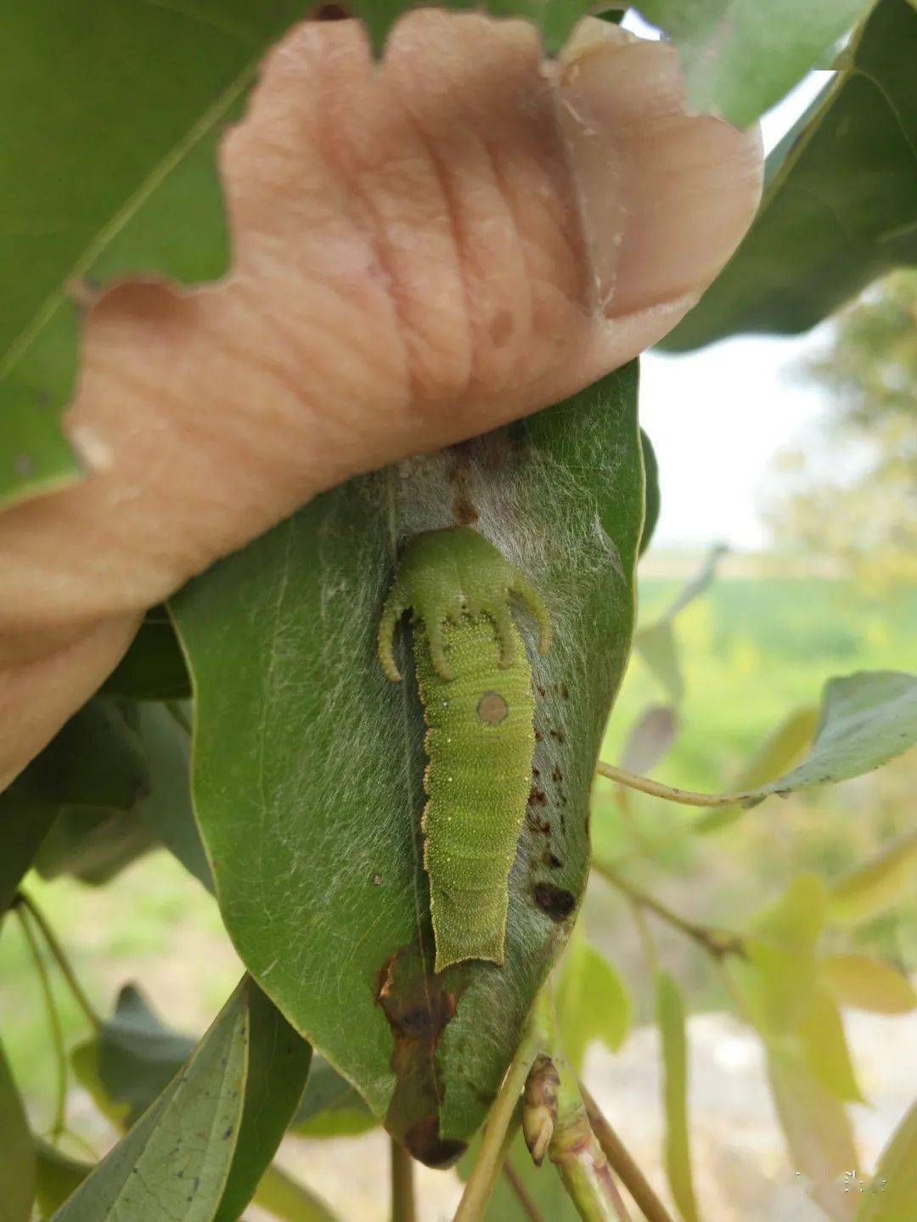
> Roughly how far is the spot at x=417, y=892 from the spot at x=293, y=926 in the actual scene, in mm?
9mm
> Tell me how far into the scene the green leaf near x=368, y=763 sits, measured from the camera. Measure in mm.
95mm
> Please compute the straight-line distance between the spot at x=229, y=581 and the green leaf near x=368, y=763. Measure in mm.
14mm
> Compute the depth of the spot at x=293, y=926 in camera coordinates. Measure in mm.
91mm
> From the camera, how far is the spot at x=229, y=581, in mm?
89mm
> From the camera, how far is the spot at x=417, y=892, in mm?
97mm
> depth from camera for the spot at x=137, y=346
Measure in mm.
79mm
